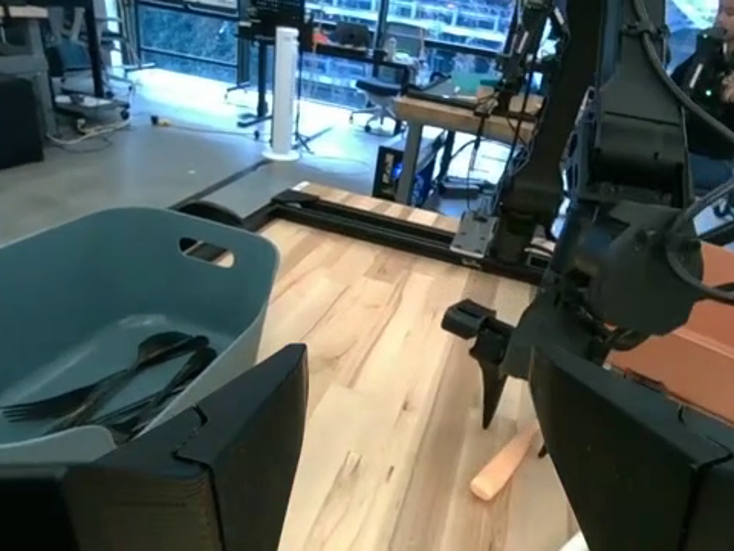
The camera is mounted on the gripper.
### camera to the spot at pixel (35, 189) distance pls
I need it in feet. Use a full sentence.
Seen from the camera, the spot at pixel (35, 189) lies at a depth of 8.6 ft.

### Which has more distance from the camera: the spot at pixel (375, 60) or the spot at pixel (60, 444)? Use a full sentence.
Of the spot at pixel (60, 444) and the spot at pixel (375, 60), the camera is farther from the spot at pixel (375, 60).

### Work out how far the spot at pixel (149, 68) is from the camera's viewpoint. I need it in feet. Use a full sentence.
From the viewpoint of this photo, the spot at pixel (149, 68) is 16.5 ft away.

### Which of the spot at pixel (214, 103) and the spot at pixel (436, 485) is the camera farther from? Use a full sentence.
Measured from the camera, the farther of the spot at pixel (214, 103) and the spot at pixel (436, 485) is the spot at pixel (214, 103).

### Would you say the spot at pixel (609, 489) sits under 0.1 ft away from the camera? Write 1 for yes and 0 for no.
0

### What's the spatial distance between the spot at pixel (436, 485) and the spot at pixel (149, 68) (feet)? Use a full sentence.
The distance of the spot at pixel (436, 485) from the spot at pixel (149, 68) is about 18.5 ft.

